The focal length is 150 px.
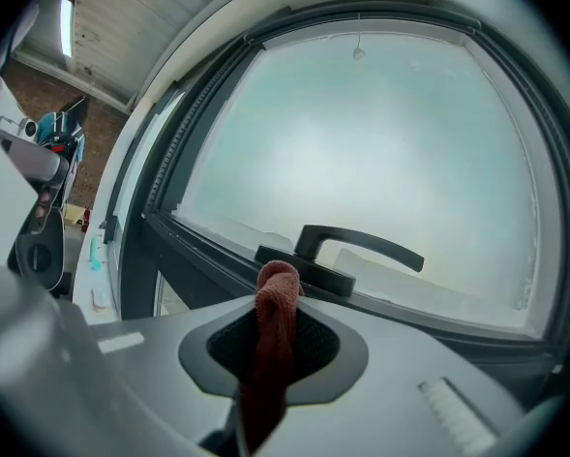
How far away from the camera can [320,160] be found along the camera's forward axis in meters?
0.206

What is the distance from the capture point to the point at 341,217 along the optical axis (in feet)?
0.597

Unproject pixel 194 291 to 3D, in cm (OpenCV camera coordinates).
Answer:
(-12.6, 8.9, 17.5)

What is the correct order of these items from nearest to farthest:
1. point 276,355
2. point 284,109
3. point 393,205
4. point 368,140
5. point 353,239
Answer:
point 276,355, point 353,239, point 393,205, point 368,140, point 284,109

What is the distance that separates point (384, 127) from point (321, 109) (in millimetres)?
116

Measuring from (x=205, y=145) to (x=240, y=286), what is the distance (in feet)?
1.373

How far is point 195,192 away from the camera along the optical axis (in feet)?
1.088

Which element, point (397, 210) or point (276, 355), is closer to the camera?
point (276, 355)

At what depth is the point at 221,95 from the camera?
34.0 cm

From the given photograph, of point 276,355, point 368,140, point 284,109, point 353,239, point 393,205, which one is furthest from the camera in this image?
point 284,109

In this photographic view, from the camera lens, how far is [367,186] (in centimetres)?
17.4

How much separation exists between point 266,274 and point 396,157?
0.719 ft

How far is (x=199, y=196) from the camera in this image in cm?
32.0

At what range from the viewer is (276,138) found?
25.0 cm

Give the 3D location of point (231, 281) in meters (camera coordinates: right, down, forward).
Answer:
(-0.052, 0.052, 0.133)

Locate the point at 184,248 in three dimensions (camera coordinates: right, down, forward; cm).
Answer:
(-13.8, 2.8, 17.5)

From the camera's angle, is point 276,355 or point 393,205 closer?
point 276,355

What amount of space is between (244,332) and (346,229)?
12.4 cm

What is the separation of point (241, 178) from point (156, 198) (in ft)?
0.821

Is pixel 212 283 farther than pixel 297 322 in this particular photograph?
Yes

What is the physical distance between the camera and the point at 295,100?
9.88 inches

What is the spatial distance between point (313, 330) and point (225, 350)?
47 mm

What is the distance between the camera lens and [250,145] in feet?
0.906
